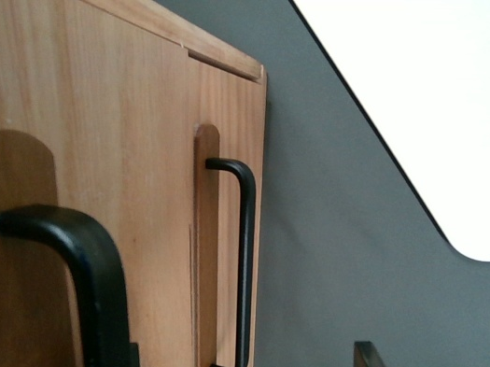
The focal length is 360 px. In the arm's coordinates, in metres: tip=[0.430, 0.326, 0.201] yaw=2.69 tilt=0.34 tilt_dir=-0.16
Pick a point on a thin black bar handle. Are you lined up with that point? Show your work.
Thin black bar handle: pixel (90, 281)
Spot straight below the gripper: (328, 229)
Gap right in the image ≈ -0.024 m
Gap up in the image ≈ 0.049 m (measured in the arm's xy plane; from this camera angle, the point appears below the landing spot)
Image right, in the arm's axes = (cos(yaw), sin(yaw)) = (cos(2.69), sin(2.69)) = (-0.900, 0.436)
Image up, in the arm's axes = (-sin(yaw), cos(yaw)) = (-0.436, -0.900)
Move = gap right × image right + gap up × image up = -0.024 × (-0.900, 0.436) + 0.049 × (-0.436, -0.900) = (0.000, -0.055) m
New position = tip + move = (0.430, 0.326) + (0.000, -0.055) = (0.430, 0.271) m
Distance to move = √(0.000² + (-0.055)²) = 0.055 m
Lined up (within 0.02 m)? 0.055 ≥ 0.02, so no
